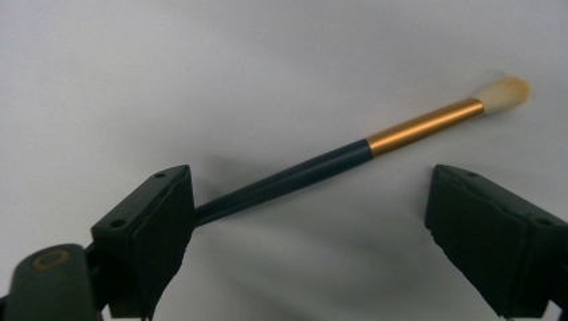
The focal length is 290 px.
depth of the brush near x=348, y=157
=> Depth: 11.4cm.
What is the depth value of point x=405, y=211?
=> Approximately 11.9cm.
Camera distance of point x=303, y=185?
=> About 11.8cm from the camera.
